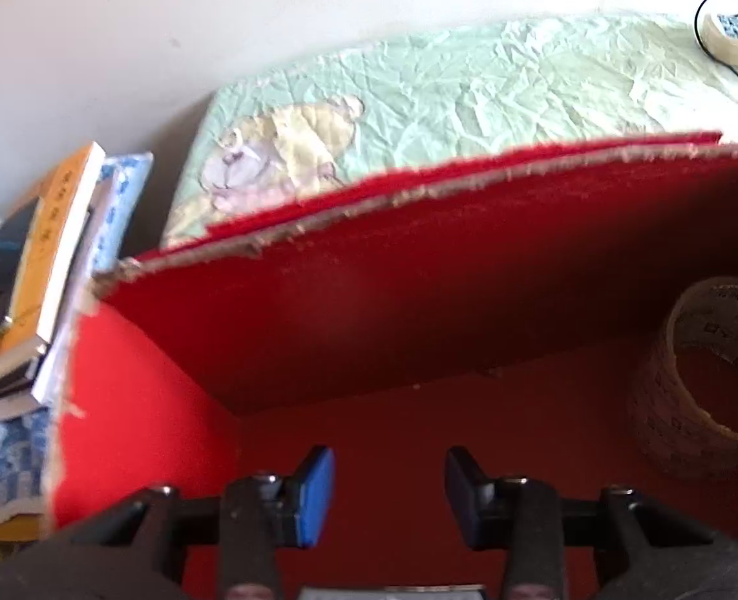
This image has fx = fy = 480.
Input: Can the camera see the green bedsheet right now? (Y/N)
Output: Y
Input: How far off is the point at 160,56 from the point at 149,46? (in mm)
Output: 19
